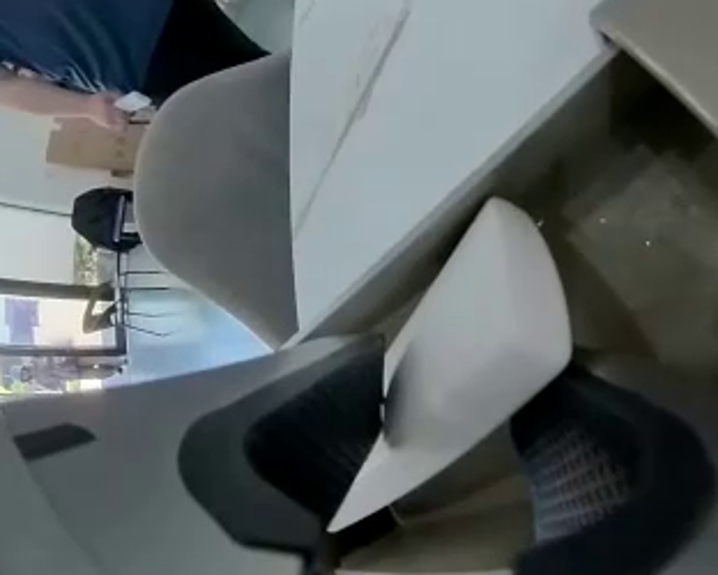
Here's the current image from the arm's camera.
Question: Looking at this photo, what's the depth of point (270, 35)?
Answer: About 198.9 cm

Question: So how far away from us is point (436, 83) in this picture?
Answer: About 15.4 cm

Question: which of point (385, 178) and point (309, 106) does the camera see from farther away
Answer: Point (309, 106)

Question: how far away is point (270, 35) from point (309, 106)
Answer: About 240.6 cm

